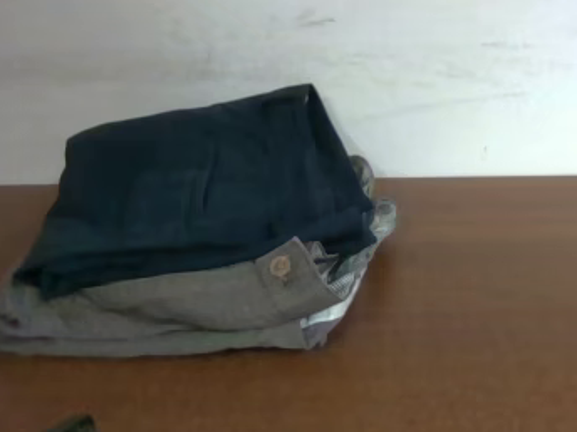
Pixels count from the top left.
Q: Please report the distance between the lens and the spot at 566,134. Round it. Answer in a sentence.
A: Measured from the camera, the spot at 566,134 is 23 in away.
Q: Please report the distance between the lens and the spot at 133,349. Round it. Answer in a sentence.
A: Measured from the camera, the spot at 133,349 is 15 in away.
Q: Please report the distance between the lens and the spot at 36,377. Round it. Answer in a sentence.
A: Measured from the camera, the spot at 36,377 is 15 in away.
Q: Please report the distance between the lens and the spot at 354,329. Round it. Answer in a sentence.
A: Measured from the camera, the spot at 354,329 is 15 in away.
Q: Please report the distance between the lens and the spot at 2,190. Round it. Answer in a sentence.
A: Measured from the camera, the spot at 2,190 is 26 in away.
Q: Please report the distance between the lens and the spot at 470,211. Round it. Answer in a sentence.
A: Measured from the camera, the spot at 470,211 is 21 in away.
